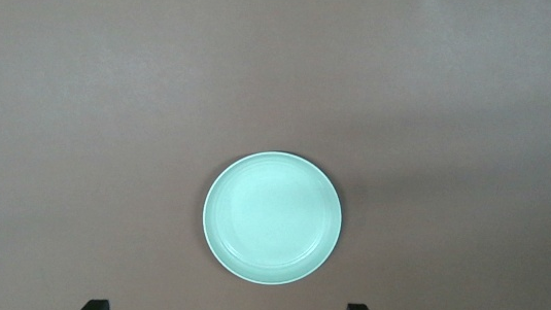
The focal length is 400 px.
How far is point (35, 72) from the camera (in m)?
0.563
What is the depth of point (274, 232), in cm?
60.5
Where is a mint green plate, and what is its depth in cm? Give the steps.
Pixel: (273, 206)
Endpoints: (203, 217), (341, 217)
Apparent size = 341 − 203 = 138 px
Real size ≈ 20.0 cm
Distance from the camera = focal length × real size ÷ apparent size = 400 × 20.0 ÷ 138 = 58.0 cm
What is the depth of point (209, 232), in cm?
58.7
